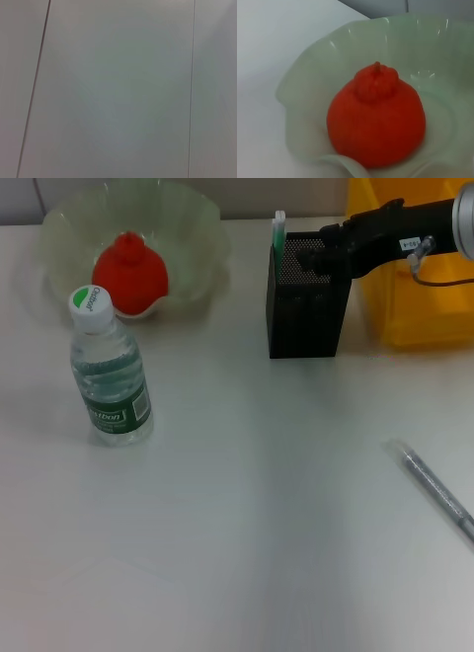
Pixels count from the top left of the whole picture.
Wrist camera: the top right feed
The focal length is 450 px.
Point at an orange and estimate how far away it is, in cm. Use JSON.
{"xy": [376, 120], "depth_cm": 35.2}
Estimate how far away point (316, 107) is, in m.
0.408
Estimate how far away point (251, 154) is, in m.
0.402
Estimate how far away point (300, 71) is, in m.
0.422
